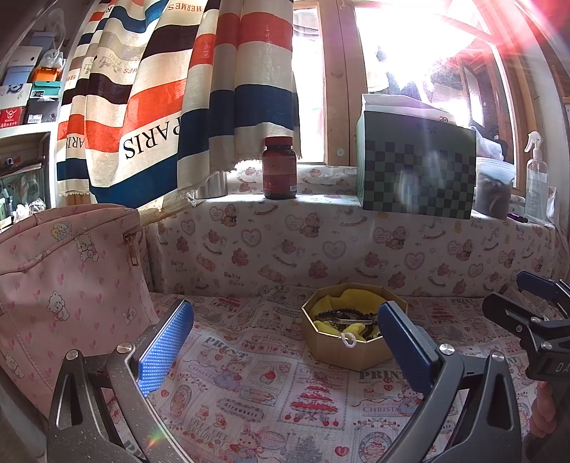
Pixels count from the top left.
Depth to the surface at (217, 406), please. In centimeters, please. Close to 14.6 cm.
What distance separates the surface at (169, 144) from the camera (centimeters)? Somewhere near 34.2 cm.
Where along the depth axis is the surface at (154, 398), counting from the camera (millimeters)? The camera is 147 mm from the surface at (154, 398).
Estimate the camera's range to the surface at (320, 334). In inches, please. Somewhere near 7.7 in.
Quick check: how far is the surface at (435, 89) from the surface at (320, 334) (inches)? It comes to 46.8 in.
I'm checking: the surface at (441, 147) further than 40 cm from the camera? No.
